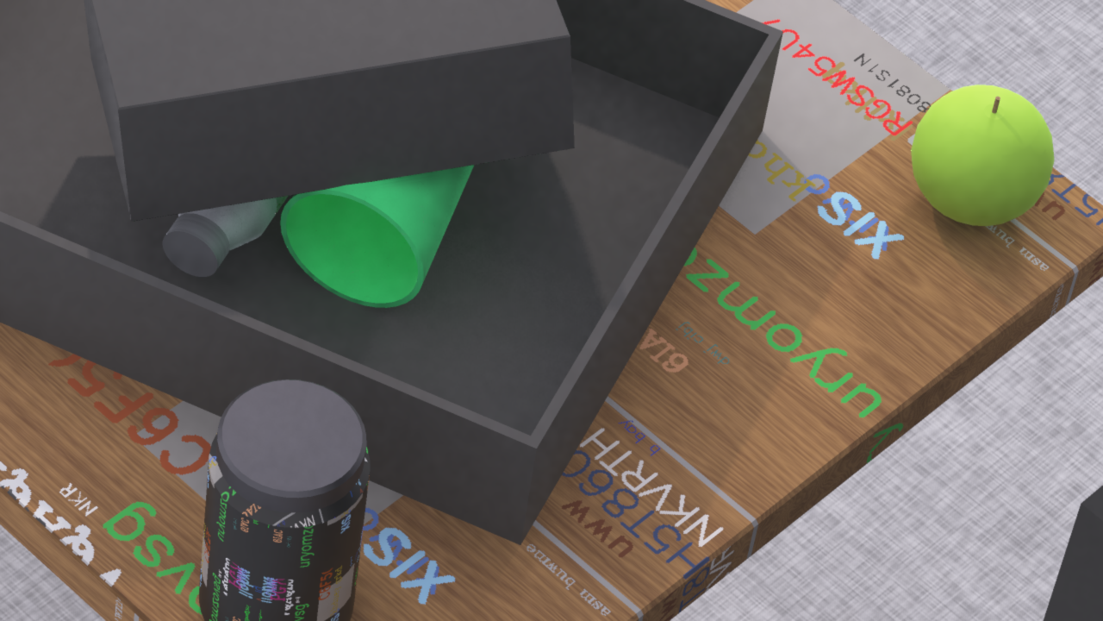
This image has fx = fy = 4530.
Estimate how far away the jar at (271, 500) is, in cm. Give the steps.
Physical size ≈ 7.1 cm
Edges: (206, 496), (365, 508)
Size in the image = sqrt((365 - 206)^2 + (508 - 496)^2) = 159 px
Distance = focal length * physical size / size in the image = 4530 * 7.1 / 159 = 202.3 cm
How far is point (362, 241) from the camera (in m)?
2.23
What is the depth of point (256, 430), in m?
2.00
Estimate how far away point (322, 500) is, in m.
1.99
